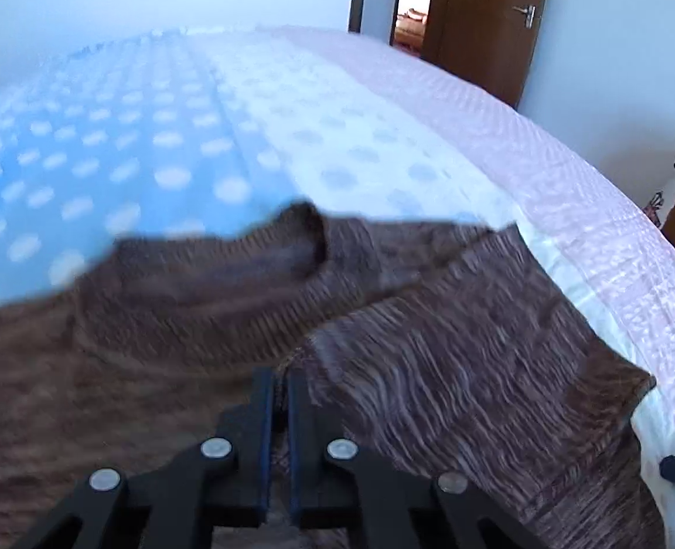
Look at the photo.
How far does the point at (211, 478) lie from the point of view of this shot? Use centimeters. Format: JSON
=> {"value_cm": 6.2}
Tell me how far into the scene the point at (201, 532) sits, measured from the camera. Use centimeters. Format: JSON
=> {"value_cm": 4.8}
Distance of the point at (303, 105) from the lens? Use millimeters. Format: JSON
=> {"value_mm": 421}
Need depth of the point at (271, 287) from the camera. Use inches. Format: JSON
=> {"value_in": 7.8}
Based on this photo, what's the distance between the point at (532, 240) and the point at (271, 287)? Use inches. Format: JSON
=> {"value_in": 9.9}
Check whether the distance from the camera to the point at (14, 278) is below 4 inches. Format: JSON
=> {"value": false}
